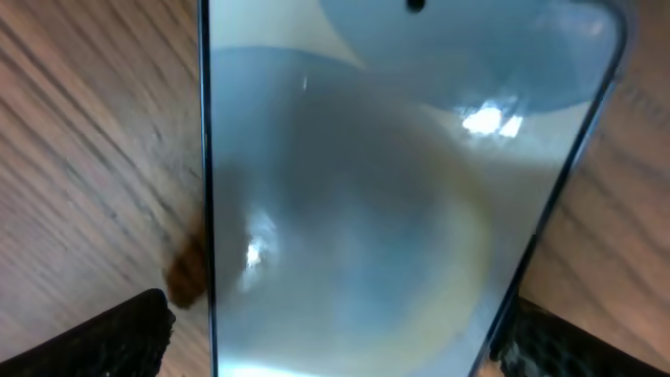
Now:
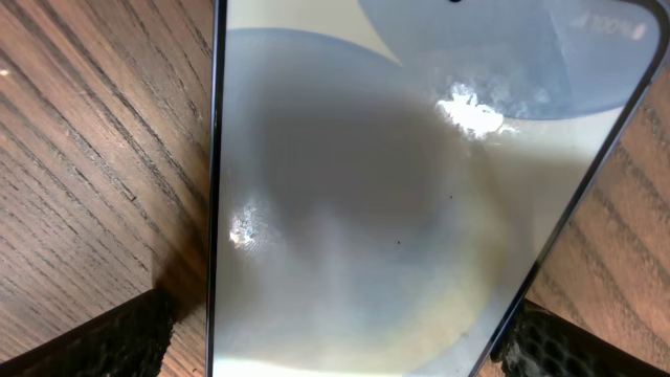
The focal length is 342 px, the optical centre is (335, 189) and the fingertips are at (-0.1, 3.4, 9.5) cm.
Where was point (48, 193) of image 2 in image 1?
[40, 213]
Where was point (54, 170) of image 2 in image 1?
[45, 193]
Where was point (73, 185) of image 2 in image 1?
[62, 206]
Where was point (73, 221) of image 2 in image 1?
[64, 238]
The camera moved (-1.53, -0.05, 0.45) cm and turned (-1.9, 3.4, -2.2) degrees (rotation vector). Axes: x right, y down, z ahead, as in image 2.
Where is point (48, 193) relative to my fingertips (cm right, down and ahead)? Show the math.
Same point in image 1: (40, 213)
Lens distortion: small
Corrected for the turn = (40, 213) rotated by (1.9, -3.4, 2.2) degrees = (3, 190)
Disparity in x = 3 − 48 = -45 px
Pixels from centre = 3 − 335 = -332 px
Depth = (focal length × move right − pixels from centre × move ahead) / disparity = (342 × (-1.53) − (-332) × 0.45) / (-45) = (-523.26 − (-149.4)) / (-45) = -373.86 / (-45) = 8.3 cm
Right of the camera = (x − centre x) × depth / focal length = (48 − 335) × 8.3 / 342 = -7.0 cm
Down from the camera = (y − centre y) × depth / focal length = (193 − 189) × 8.3 / 342 = 0.1 cm
From the fingertips = (right, down, depth) − fingertips = (-7.0, 0.1, 8.3) − (-0.1, 3.4, 9.5) = (-6.9, -3.3, -1.2) cm
Between the fingers? no
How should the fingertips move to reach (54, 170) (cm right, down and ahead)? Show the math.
Same point in image 1: (45, 193)
Lens distortion: small
Corrected for the turn = (45, 193) rotated by (1.9, -3.4, 2.2) degrees = (8, 169)
Disparity in x = 8 − 54 = -46 px
Pixels from centre = 8 − 335 = -327 px
Depth = (focal length × move right − pixels from centre × move ahead) / disparity = (342 × (-1.53) − (-327) × 0.45) / (-46) = (-523.26 − (-147.15)) / (-46) = -376.11 / (-46) = 8.2 cm
Right of the camera = (x − centre x) × depth / focal length = (54 − 335) × 8.2 / 342 = -6.7 cm
Down from the camera = (y − centre y) × depth / focal length = (170 − 189) × 8.2 / 342 = -0.5 cm
From the fingertips = (right, down, depth) − fingertips = (-6.7, -0.5, 8.2) − (-0.1, 3.4, 9.5) = (-6.6, -3.9, -1.3) cm
Between the fingers? no
